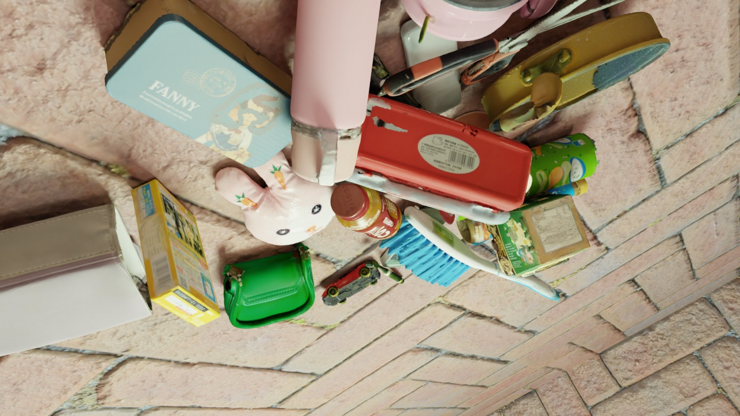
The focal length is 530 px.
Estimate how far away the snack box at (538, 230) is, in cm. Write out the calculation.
Edges: (495, 250), (579, 216)
Actual size across the view ≈ 13.0 cm
Size in pixels = √((579 − 495)² + (250 − 216)²) = 91 px
Depth = focal length × actual size / size in pixels = 530 × 13.0 / 91 = 75.7 cm
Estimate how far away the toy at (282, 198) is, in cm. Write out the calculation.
Edges: (215, 188), (333, 188)
Actual size across the view ≈ 14.0 cm
Size in pixels = 333 − 215 = 118 px
Depth = focal length × actual size / size in pixels = 530 × 14.0 / 118 = 62.9 cm
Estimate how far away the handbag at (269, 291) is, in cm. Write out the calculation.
Edges: (224, 302), (313, 277)
Actual size across the view ≈ 13.1 cm
Size in pixels = √((313 − 224)² + (302 − 277)²) = 92 px
Depth = focal length × actual size / size in pixels = 530 × 13.1 / 92 = 75.5 cm
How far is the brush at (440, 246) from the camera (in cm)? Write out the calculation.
Edges: (404, 210), (558, 300)
Actual size across the view ≈ 27.5 cm
Size in pixels = √((558 − 404)² + (300 − 210)²) = 178 px
Depth = focal length × actual size / size in pixels = 530 × 27.5 / 178 = 81.9 cm
